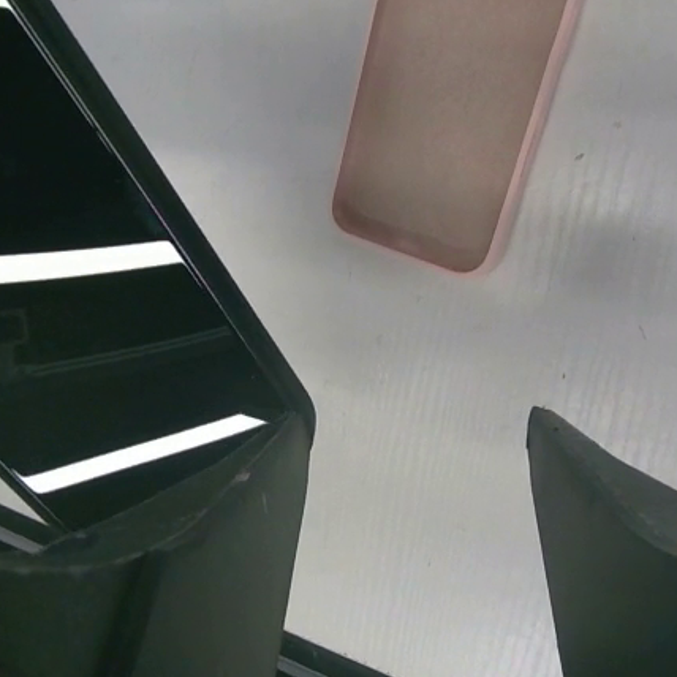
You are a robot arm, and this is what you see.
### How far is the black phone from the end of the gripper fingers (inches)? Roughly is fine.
3 in.

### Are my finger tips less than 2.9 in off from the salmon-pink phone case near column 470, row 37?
Nope.

